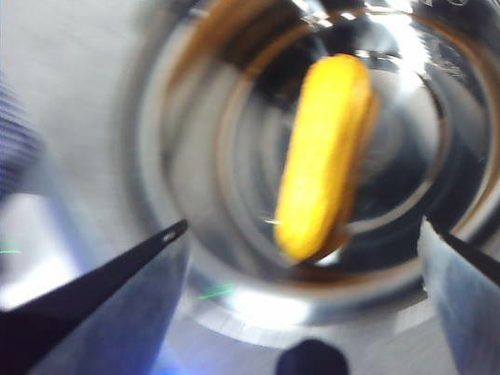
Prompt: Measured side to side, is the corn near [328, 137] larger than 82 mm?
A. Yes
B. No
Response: B

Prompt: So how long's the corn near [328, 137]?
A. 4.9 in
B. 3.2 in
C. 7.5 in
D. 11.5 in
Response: A

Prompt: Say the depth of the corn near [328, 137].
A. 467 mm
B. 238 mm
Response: B

